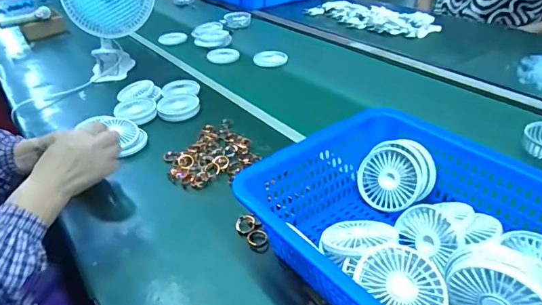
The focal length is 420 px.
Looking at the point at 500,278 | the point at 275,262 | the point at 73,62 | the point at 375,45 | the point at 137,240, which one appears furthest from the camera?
the point at 73,62

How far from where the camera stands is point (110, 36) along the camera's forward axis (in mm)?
1047

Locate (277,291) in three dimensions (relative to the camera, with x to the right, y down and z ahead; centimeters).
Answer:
(0.7, 16.8, 51.4)

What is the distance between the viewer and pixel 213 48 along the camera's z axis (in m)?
1.182

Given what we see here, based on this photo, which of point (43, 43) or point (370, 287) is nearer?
point (370, 287)

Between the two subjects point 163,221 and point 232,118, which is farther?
point 232,118

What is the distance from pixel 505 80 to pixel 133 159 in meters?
0.787

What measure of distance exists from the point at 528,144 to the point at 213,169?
0.515 meters

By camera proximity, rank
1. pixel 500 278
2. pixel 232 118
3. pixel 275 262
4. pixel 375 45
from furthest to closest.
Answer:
1. pixel 375 45
2. pixel 232 118
3. pixel 275 262
4. pixel 500 278

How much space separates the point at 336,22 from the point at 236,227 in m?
0.944

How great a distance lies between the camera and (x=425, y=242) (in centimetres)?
50.5

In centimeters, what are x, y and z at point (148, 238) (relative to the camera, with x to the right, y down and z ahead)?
(-18.4, 12.9, 61.3)

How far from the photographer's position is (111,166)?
0.585 metres

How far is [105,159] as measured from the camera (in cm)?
57.1

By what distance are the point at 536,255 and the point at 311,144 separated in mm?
276

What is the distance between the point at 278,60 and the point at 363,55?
21.6cm

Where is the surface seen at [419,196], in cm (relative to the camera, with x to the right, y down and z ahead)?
(19.4, 5.7, 57.4)

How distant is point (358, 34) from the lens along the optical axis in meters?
1.242

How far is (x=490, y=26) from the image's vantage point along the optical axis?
49.94 inches

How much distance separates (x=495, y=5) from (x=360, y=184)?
94.0 cm

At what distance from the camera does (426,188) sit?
1.903 feet

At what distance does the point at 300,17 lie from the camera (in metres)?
1.457

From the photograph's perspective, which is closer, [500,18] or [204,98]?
[204,98]
